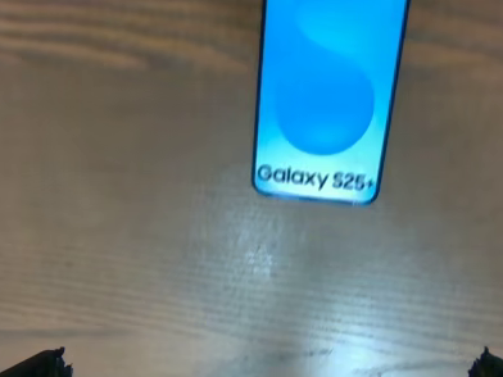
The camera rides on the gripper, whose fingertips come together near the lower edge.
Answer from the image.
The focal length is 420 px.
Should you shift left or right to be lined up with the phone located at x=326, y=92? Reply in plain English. I'd say right.
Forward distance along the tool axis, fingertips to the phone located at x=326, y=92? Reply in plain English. Roughly 166 mm.
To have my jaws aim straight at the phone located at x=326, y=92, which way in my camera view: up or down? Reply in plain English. Shift up, then it points at the phone located at x=326, y=92.
